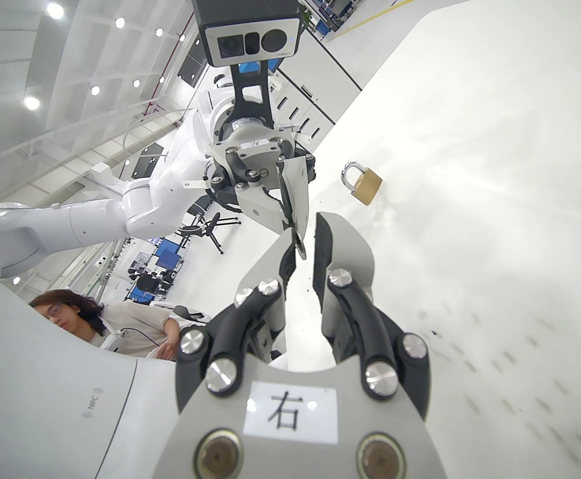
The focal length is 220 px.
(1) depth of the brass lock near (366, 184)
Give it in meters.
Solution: 0.30 m
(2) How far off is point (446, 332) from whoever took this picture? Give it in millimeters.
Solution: 160 mm
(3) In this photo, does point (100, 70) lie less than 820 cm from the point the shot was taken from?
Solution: yes
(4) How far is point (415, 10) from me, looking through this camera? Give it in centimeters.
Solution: 214 cm
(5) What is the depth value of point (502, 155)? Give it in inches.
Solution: 7 in
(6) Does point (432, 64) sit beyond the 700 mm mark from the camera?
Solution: no
